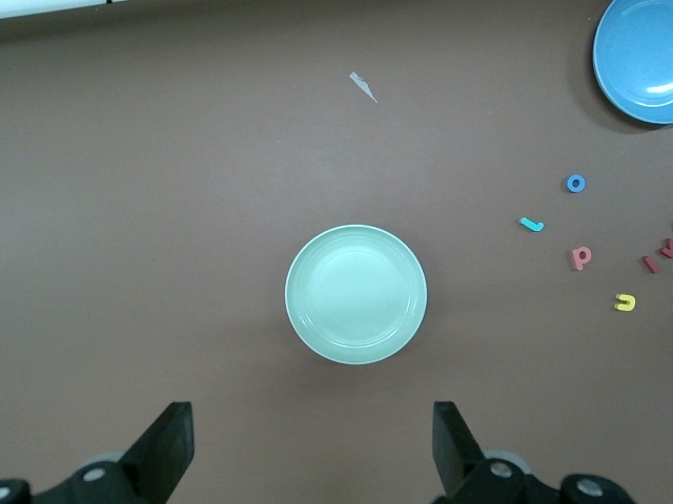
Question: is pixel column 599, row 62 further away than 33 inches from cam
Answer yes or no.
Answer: No

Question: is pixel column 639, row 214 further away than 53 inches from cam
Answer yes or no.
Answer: No

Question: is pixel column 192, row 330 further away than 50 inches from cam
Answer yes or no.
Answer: No

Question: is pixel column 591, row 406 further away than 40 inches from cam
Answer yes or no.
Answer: No

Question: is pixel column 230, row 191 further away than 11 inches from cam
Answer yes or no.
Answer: Yes

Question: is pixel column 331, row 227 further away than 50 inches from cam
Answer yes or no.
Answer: No

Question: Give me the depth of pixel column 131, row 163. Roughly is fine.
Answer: 23 inches

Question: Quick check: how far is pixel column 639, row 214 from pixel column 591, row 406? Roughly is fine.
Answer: 11 inches

